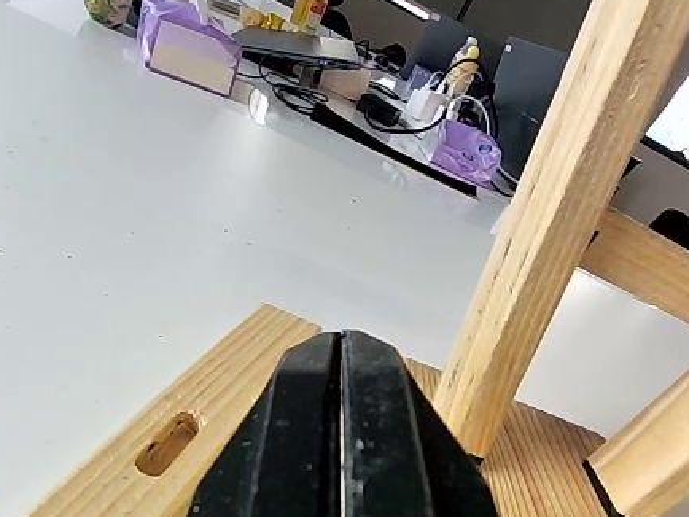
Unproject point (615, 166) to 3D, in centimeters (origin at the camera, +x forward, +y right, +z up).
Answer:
(16.6, 8.8, 2.9)

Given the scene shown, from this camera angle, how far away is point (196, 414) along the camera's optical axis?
17.1 centimetres

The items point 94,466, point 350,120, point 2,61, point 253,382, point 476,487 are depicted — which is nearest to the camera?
point 476,487

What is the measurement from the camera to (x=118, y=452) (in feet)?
0.48

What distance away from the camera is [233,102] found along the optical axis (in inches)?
23.77

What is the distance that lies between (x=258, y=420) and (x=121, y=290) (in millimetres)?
192

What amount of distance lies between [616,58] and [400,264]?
0.887 ft

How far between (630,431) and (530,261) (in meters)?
0.12

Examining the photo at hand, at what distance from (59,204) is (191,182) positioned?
0.11 meters

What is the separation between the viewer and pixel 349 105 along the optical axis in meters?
0.93

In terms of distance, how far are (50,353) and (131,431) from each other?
5.7 cm

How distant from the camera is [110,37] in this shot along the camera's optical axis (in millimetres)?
597

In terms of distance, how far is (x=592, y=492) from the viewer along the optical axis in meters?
0.23

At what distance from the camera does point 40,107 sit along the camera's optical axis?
362 millimetres

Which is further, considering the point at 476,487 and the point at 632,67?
the point at 632,67

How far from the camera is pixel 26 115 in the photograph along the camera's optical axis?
0.34 meters

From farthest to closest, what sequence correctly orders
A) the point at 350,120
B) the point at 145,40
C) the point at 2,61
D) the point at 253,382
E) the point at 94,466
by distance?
the point at 350,120 > the point at 145,40 > the point at 2,61 > the point at 253,382 > the point at 94,466

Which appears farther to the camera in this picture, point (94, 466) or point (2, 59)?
point (2, 59)

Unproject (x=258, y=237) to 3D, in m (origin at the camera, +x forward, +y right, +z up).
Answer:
(0.345, -0.061, 0.014)

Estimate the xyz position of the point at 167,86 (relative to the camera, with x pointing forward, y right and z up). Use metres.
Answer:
(0.545, -0.193, 0.185)

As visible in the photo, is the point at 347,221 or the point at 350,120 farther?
the point at 350,120

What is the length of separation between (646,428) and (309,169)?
39.2cm

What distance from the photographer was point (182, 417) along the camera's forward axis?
17.0cm
